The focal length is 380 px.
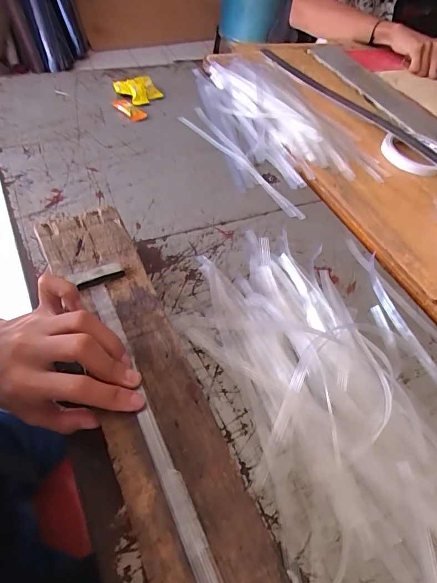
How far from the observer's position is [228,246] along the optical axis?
409 millimetres

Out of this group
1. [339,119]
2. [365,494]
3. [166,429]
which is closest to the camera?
[166,429]

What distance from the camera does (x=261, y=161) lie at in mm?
524

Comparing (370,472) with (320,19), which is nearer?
(370,472)

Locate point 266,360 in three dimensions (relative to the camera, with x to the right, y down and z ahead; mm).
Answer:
(40, 57, 318)

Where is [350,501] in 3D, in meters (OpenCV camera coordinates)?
(0.092, 0.146, 0.268)

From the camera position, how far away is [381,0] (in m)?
1.051

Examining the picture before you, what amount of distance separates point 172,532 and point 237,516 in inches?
1.43

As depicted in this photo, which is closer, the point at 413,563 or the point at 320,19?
the point at 413,563

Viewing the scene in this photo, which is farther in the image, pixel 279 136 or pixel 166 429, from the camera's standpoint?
pixel 279 136

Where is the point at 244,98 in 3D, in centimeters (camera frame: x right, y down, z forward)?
(3.9, -29.1, 57.9)

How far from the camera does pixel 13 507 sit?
1.320 ft

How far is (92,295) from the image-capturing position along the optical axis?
0.292m

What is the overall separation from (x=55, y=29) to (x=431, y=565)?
2.650 m

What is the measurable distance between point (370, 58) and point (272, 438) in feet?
2.562

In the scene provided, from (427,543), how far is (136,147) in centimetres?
49.0

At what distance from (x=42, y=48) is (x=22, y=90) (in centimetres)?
196.6

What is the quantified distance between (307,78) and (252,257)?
0.443m

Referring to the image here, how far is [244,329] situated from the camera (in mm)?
332

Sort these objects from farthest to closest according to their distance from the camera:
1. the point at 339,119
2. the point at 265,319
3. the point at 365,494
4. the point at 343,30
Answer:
the point at 343,30, the point at 339,119, the point at 265,319, the point at 365,494

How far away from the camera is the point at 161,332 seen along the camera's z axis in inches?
10.96

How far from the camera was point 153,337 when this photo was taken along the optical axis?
27.6cm

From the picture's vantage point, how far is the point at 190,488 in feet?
0.729
